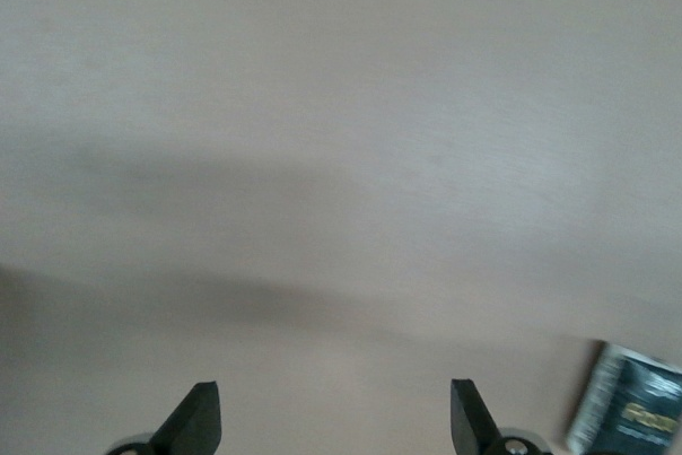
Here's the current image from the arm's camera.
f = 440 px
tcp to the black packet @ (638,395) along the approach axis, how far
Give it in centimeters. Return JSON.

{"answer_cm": 9.5}

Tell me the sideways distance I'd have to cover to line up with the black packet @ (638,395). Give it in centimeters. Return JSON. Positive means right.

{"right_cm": 18.0}

